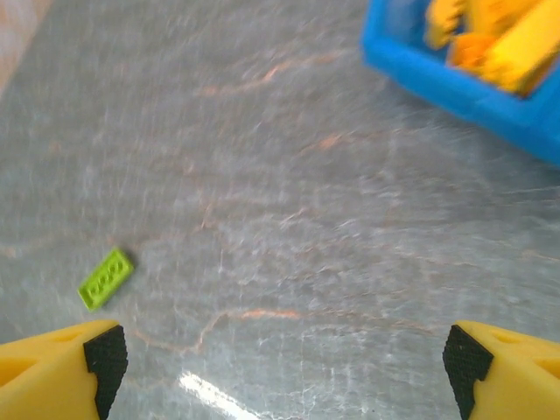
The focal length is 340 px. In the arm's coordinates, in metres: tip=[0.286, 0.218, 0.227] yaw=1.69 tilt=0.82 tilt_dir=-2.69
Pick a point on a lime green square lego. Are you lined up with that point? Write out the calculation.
Lime green square lego: at (108, 277)
Spot straight below the gripper: (366, 322)
Gap right in the picture ≈ -0.266 m
Gap up in the picture ≈ 0.044 m
Picture right, in the arm's axes = (cos(yaw), sin(yaw)) = (cos(1.69), sin(1.69)) = (-0.119, 0.993)
Picture up, in the arm's axes = (-sin(yaw), cos(yaw)) = (-0.993, -0.119)
Move = gap right × picture right + gap up × picture up = -0.266 × (-0.119, 0.993) + 0.044 × (-0.993, -0.119) = (-0.012, -0.269) m
Target = tip + move = (0.286, 0.218) + (-0.012, -0.269) = (0.274, -0.051) m
Length of the move = √((-0.012)² + (-0.269)²) = 0.269 m
Lined up (within 0.02 m)? 0.269 ≥ 0.02, so no
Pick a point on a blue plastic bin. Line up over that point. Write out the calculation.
Blue plastic bin: at (395, 50)
Spot straight below the gripper: (366, 322)
Gap right in the picture ≈ 0.046 m
Gap up in the picture ≈ 0.215 m
Picture right, in the arm's axes = (cos(yaw), sin(yaw)) = (cos(1.69), sin(1.69)) = (-0.119, 0.993)
Picture up, in the arm's axes = (-sin(yaw), cos(yaw)) = (-0.993, -0.119)
Move = gap right × picture right + gap up × picture up = 0.046 × (-0.119, 0.993) + 0.215 × (-0.993, -0.119) = (-0.219, 0.020) m
Target = tip + move = (0.286, 0.218) + (-0.219, 0.020) = (0.067, 0.238) m
Length of the move = √((-0.219)² + 0.020²) = 0.220 m
Lined up before the move (within 0.02 m)? 0.220 ≥ 0.02, so no
